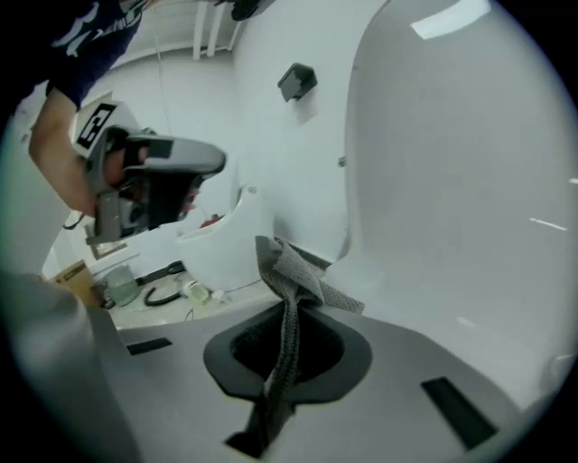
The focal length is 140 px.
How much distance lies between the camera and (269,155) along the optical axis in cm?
101.9

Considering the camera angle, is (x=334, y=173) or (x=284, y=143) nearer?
(x=334, y=173)

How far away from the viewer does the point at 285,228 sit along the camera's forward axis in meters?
1.17

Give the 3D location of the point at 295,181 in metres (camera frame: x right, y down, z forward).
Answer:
(0.029, -0.327, 0.840)

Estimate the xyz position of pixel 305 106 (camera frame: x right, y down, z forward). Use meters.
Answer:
(0.074, -0.645, 0.550)

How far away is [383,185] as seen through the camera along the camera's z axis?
12.9 cm

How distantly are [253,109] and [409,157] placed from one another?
1.48m

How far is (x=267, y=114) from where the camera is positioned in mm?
846

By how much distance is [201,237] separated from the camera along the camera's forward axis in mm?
668

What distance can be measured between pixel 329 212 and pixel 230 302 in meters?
0.77

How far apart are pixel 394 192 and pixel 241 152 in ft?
5.57

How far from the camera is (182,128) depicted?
1032 millimetres

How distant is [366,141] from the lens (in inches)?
5.24

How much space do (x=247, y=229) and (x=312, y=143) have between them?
58.1 cm

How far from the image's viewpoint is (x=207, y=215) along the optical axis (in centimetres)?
133.3

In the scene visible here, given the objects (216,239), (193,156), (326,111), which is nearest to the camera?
(193,156)
